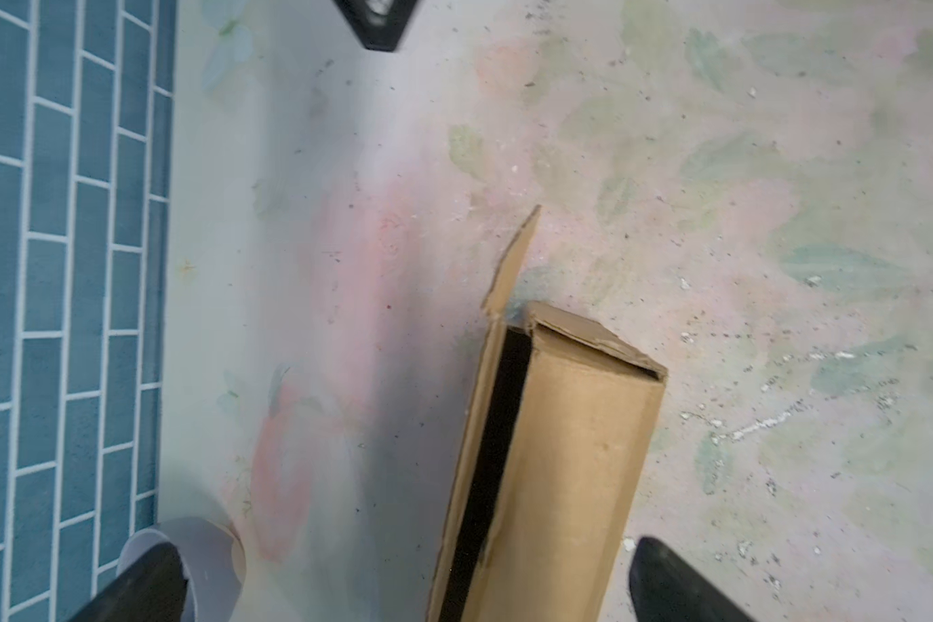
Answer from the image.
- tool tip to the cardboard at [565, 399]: 86 mm
